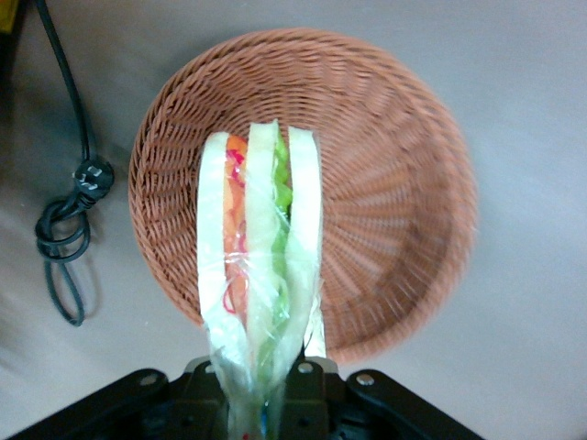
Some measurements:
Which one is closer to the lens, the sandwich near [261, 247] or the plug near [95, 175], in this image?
The sandwich.

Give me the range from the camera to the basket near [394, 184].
31.0 cm.

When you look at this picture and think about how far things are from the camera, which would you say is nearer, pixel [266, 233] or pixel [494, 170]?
Pixel [266, 233].

